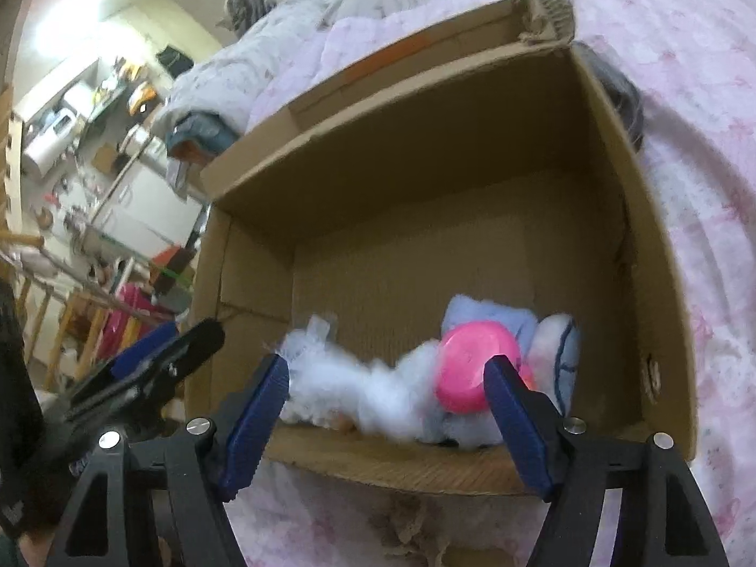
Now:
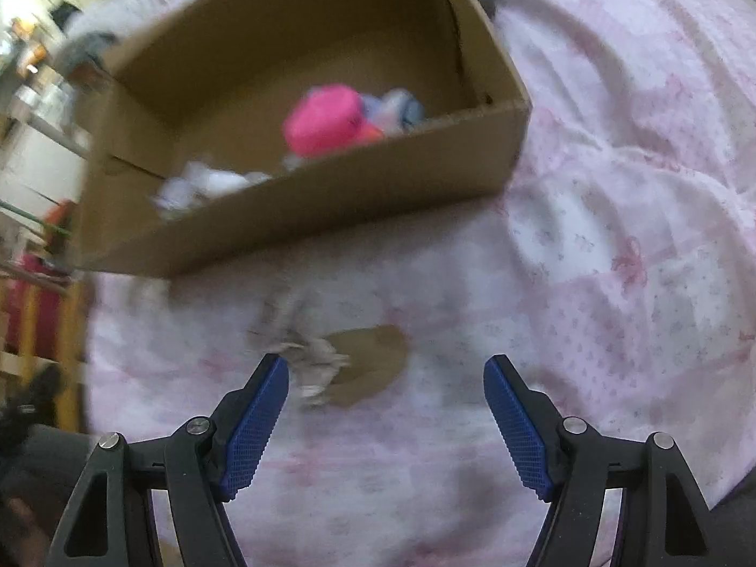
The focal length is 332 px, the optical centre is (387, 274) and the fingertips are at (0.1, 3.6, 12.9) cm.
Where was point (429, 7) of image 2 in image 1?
[582, 156]
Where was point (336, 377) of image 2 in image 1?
out of view
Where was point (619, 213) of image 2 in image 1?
[735, 474]
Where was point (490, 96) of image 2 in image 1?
[653, 355]
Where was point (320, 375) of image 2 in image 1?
out of view
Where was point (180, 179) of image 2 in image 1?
[303, 334]
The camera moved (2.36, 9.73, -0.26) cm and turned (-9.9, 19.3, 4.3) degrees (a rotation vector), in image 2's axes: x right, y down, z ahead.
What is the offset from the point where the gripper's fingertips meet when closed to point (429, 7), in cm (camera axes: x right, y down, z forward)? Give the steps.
Same point in image 1: (582, 156)
Lens distortion: too large to triangulate
Depth ≈ 20.1 cm
Right of the camera ≈ 3.4 cm
Down from the camera ≈ -21.6 cm
From the fingertips = (right, down, depth) - fingertips = (3.4, -21.6, 20.1) - (0.1, 3.6, 12.9) = (3.3, -25.2, 7.2) cm
Would the fingertips close on that exact spot? no
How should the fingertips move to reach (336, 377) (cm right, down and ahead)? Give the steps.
Same point in image 1: out of view, so can't triangulate
Depth ≈ 15.7 cm
Right of the camera ≈ -2.5 cm
Down from the camera ≈ 5.1 cm
From the fingertips = (right, down, depth) - fingertips = (-2.5, 5.1, 15.7) - (0.1, 3.6, 12.9) = (-2.6, 1.5, 2.8) cm
Would the fingertips close on that exact spot? no
